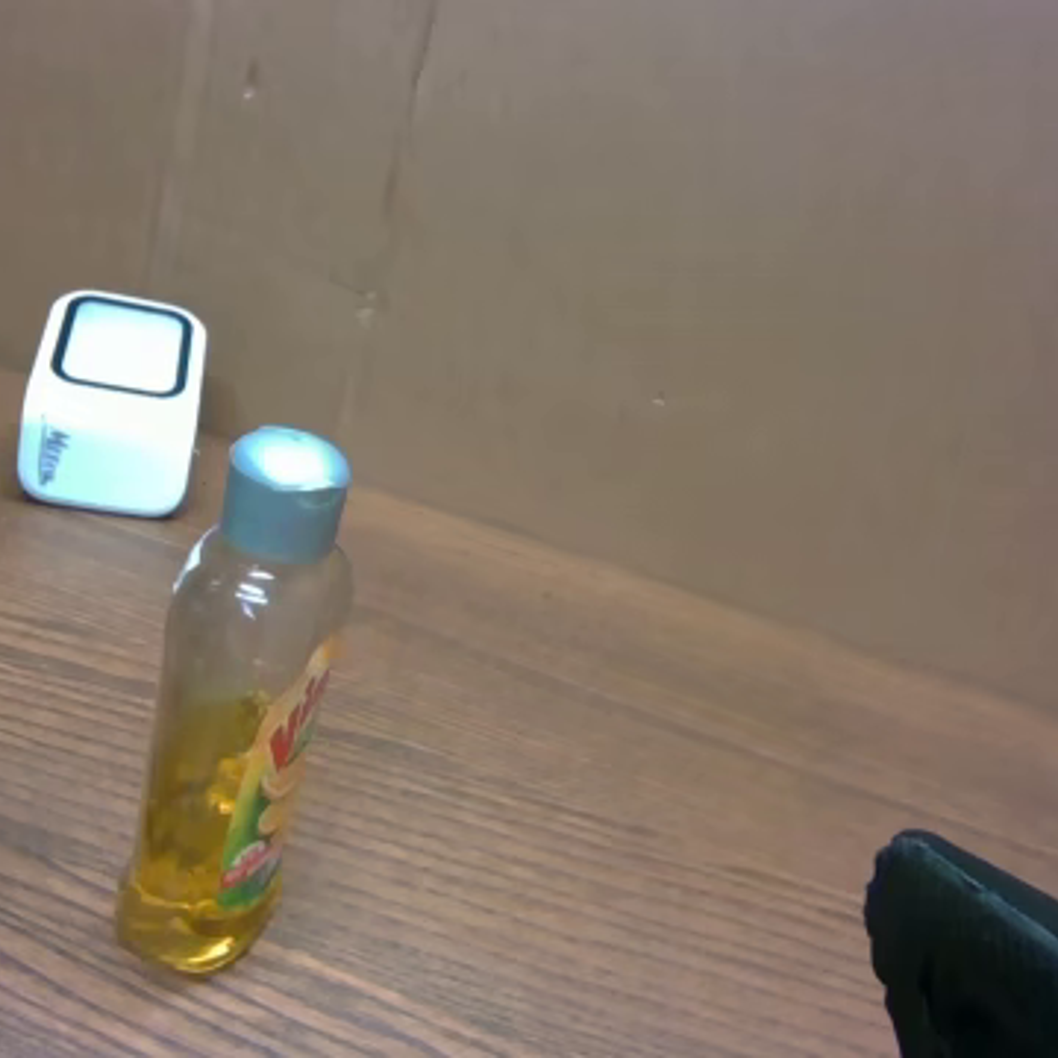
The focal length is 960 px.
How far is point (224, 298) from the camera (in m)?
0.63
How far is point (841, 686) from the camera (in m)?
0.56
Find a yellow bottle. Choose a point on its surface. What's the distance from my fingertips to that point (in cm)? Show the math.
Where the fingertips would meet: pixel (412, 875), depth ~ 9.5 cm
Yellow bottle: pixel (263, 586), depth ~ 24.0 cm
Forward = object depth - fingertip depth = 24.0 - 9.5 = 14.5 cm
Right of the fingertips ~ -3.8 cm
Down from the fingertips ~ -1.9 cm
Distance = sqrt(forward**2 + right**2 + down**2) = sqrt(14.5**2 + (-3.8)**2 + (-1.9)**2) = 15.1 cm
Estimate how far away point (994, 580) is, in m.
0.59
